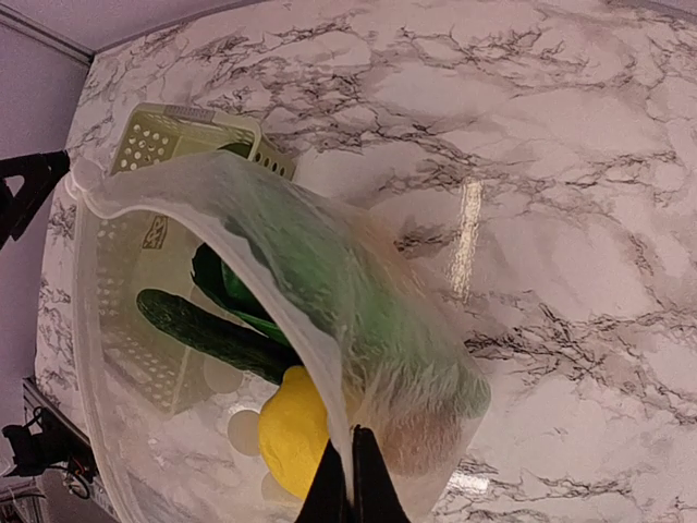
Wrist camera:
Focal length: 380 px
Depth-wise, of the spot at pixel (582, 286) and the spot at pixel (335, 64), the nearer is the spot at pixel (582, 286).
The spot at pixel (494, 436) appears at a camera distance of 0.286 m.
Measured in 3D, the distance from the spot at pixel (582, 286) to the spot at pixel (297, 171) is 0.291 m.
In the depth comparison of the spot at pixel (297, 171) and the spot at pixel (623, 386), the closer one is the spot at pixel (623, 386).
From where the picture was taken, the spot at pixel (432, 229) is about 0.323 m away.
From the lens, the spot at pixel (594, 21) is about 0.271 m away.
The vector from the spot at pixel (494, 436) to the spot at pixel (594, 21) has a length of 0.420 m.
